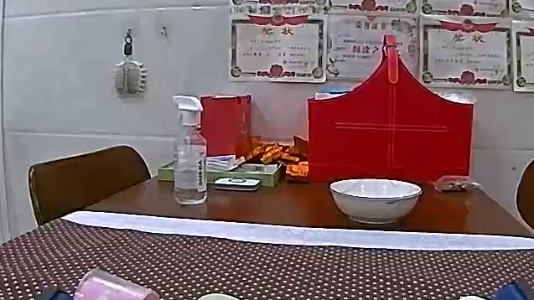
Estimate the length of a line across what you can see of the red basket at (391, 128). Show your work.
Physical size ≈ 41.4 cm
Opposite edges: (308, 108), (473, 109)
Apparent size = √((473 - 308)² + (109 - 108)²) = 165 px
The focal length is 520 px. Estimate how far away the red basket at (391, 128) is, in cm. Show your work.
Depth = focal length × physical size / apparent size = 520 × 41.4 / 165 = 130.5 cm
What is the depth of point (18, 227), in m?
1.657
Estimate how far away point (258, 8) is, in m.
1.475
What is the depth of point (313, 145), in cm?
130.6
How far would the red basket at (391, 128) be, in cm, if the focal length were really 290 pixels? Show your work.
Depth = focal length × physical size / apparent size = 290 × 41.4 / 165 = 72.8 cm
